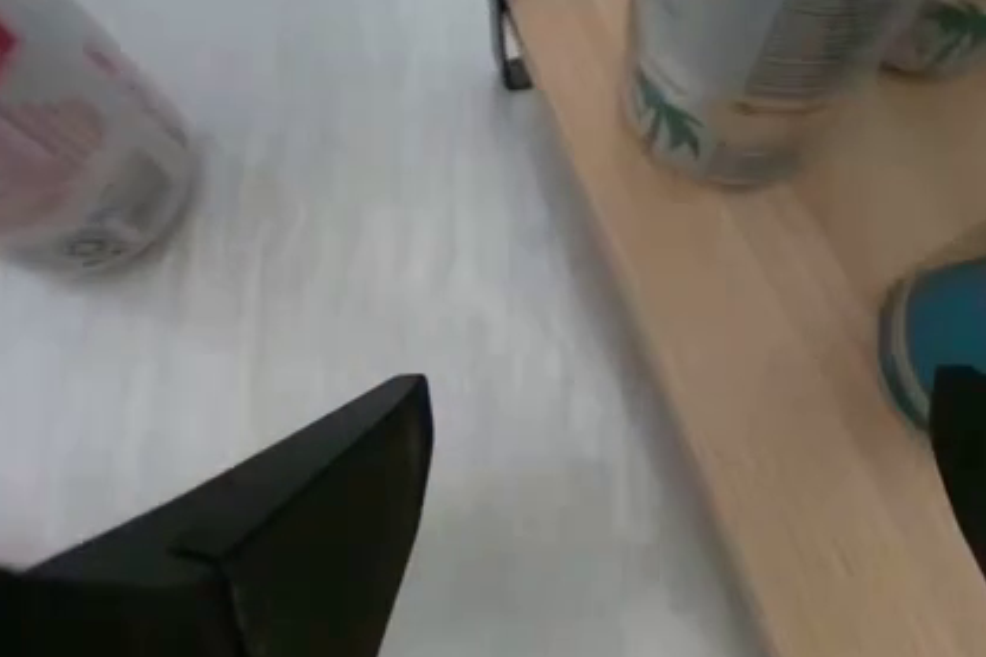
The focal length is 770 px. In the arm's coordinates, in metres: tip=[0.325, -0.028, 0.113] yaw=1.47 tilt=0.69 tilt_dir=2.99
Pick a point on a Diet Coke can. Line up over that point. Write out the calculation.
Diet Coke can: pixel (22, 138)
Where the gripper would land: (625, 486)
Offset right in the image ≈ -0.134 m
Offset up in the image ≈ 0.064 m
Image right, in the arm's axes = (cos(yaw), sin(yaw)) = (cos(1.47), sin(1.47)) = (0.101, 0.995)
Image up, in the arm's axes = (-sin(yaw), cos(yaw)) = (-0.995, 0.101)
Move = offset right × image right + offset up × image up = -0.134 × (0.101, 0.995) + 0.064 × (-0.995, 0.101) = (-0.077, -0.127) m
New position = tip + move = (0.325, -0.028) + (-0.077, -0.127) = (0.248, -0.155) m
Length of the move = √((-0.077)² + (-0.127)²) = 0.149 m
Lined up before moving (within 0.02 m)? 0.149 ≥ 0.02, so no
